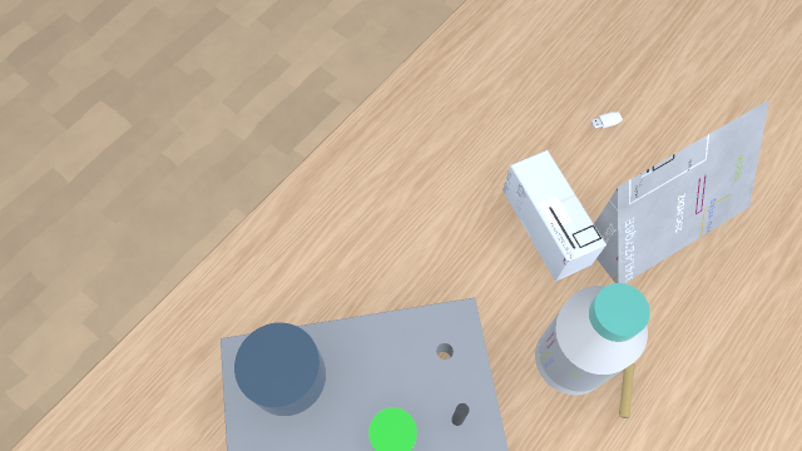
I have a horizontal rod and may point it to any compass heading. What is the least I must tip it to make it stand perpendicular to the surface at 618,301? 90 deg.
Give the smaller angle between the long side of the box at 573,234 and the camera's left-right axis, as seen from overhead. 65 deg.
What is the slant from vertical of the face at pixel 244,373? 90 deg.
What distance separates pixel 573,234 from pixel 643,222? 4.9 cm.
